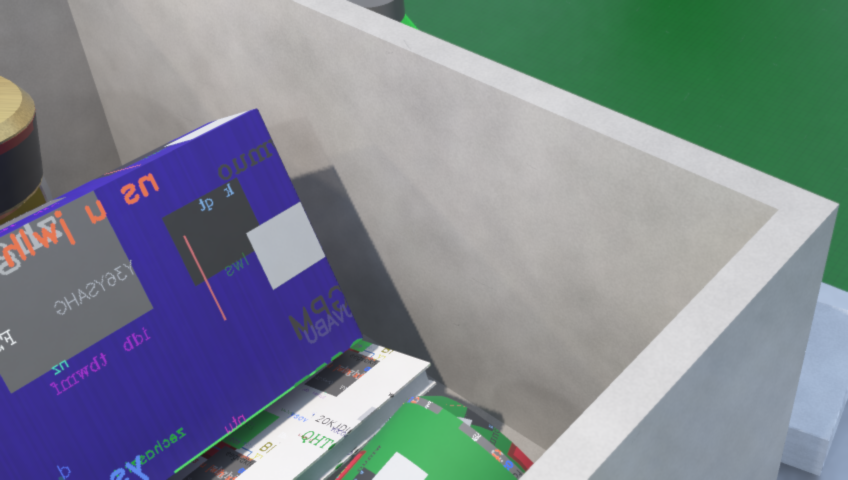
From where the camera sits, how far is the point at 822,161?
1.721m

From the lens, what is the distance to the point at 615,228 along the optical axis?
0.338 meters

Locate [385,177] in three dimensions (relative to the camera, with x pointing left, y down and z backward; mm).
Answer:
(14, -23, -412)

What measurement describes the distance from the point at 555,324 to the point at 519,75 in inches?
3.69

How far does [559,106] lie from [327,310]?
0.413ft

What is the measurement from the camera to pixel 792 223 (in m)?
0.285

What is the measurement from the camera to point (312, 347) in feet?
1.316

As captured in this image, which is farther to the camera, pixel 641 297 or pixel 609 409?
pixel 641 297

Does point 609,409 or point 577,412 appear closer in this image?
point 609,409

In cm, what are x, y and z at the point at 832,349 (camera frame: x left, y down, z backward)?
(-16.4, 4.4, -44.4)

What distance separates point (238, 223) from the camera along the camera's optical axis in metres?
0.385

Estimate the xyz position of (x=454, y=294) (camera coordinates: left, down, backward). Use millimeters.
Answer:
(-12, 21, -424)

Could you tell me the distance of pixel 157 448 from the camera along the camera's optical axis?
14.21 inches

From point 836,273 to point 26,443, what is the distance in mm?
1391

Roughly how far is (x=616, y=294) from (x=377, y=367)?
4.03 inches

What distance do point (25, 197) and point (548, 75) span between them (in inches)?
63.85

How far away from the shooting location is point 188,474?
0.384 meters

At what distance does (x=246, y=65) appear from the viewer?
437 mm

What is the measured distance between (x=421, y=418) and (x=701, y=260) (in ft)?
0.319

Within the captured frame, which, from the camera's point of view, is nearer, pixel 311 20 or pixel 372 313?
pixel 311 20

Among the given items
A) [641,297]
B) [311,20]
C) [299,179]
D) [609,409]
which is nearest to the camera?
[609,409]

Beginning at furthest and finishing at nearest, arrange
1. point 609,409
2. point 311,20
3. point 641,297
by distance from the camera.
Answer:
1. point 311,20
2. point 641,297
3. point 609,409

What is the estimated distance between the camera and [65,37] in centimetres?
52.6
